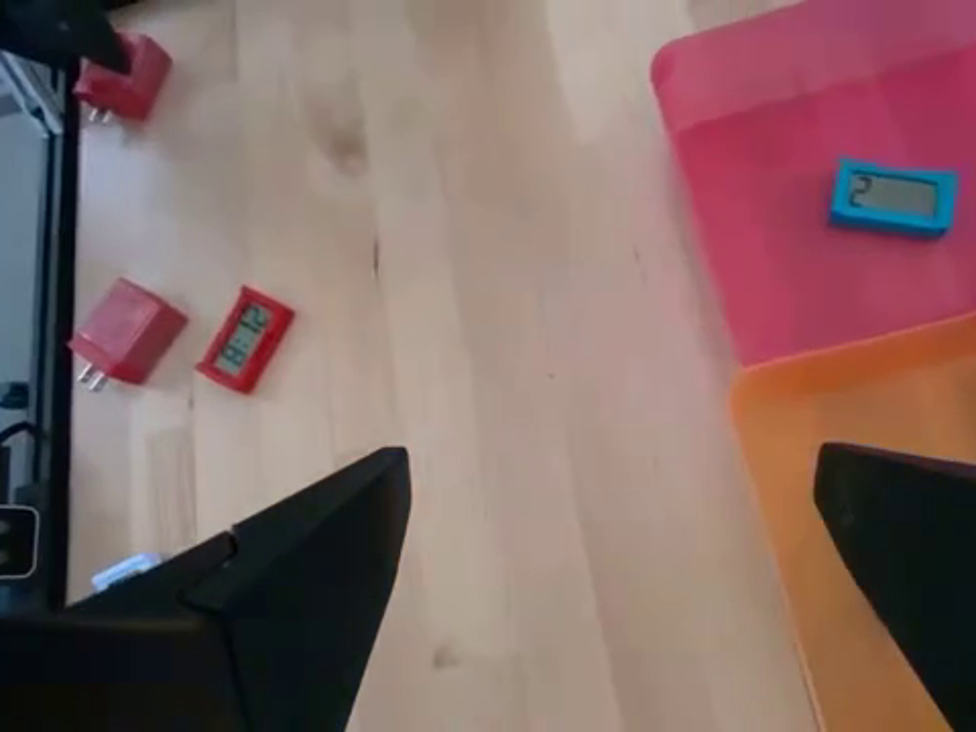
gripper tip distance to the blue digital timer: 331 millimeters
the orange tray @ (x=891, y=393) lateral displacement relative to the gripper: Right 166 millimeters
